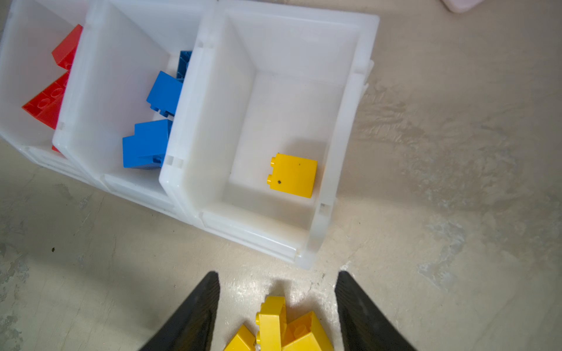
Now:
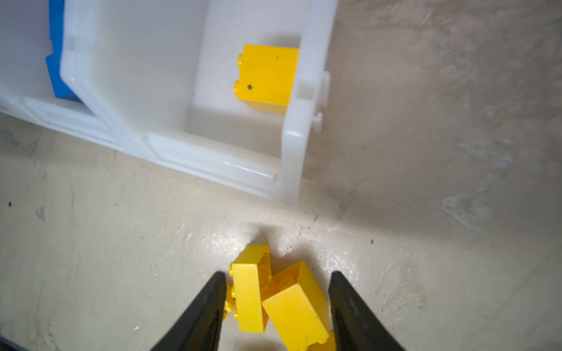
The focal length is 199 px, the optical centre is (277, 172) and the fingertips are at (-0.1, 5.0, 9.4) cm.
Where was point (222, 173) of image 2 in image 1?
[255, 241]
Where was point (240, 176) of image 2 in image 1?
[270, 245]
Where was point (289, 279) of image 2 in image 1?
[303, 328]
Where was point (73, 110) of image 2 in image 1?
[142, 186]
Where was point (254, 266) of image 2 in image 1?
[276, 317]
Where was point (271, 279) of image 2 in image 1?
[287, 327]
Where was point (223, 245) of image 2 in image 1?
[246, 295]
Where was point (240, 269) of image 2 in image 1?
[265, 319]
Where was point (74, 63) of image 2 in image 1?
[170, 172]
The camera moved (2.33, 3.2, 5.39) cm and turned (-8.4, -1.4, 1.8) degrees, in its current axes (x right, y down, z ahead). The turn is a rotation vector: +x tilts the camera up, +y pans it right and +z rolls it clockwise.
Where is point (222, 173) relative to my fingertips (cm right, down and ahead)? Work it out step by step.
In image 1: (255, 241)
Lens distortion: small
With the camera's turn undone = (255, 241) rotated by (8.4, 1.4, -1.8) degrees = (262, 210)
Parallax in x = 262 - 222 = 40 px
Pixels from centre = 262 - 277 = -15 px
Depth = (focal length * move right - pixels from centre * move ahead) / parallax = (199 * 2.33 - (-15) * 5.39) / 40 = (463.67 - (-80.85)) / 40 = 544.52 / 40 = 13.6 cm
Right of the camera = (x - centre x) * depth / focal length = (222 - 277) * 13.6 / 199 = -3.8 cm
Down from the camera = (y - centre y) * depth / focal length = (173 - 172) * 13.6 / 199 = 0.1 cm
Offset = (right, down, depth) - fingertips = (-3.8, 0.1, 13.6) - (-0.1, 5.0, 9.4) = (-3.7, -4.9, 4.2) cm
Between the fingers? no
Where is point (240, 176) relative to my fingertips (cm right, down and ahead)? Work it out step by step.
In image 1: (270, 245)
Lens distortion: small, but non-square pixels can throw off triangulation
Depth by eye ≈ 12.7 cm
Right of the camera = (x - centre x) * depth / focal length = (240 - 277) * 12.7 / 199 = -2.4 cm
Down from the camera = (y - centre y) * depth / focal length = (176 - 172) * 12.7 / 199 = 0.3 cm
Offset = (right, down, depth) - fingertips = (-2.4, 0.3, 12.7) - (-0.1, 5.0, 9.4) = (-2.3, -4.7, 3.3) cm
Between the fingers? no
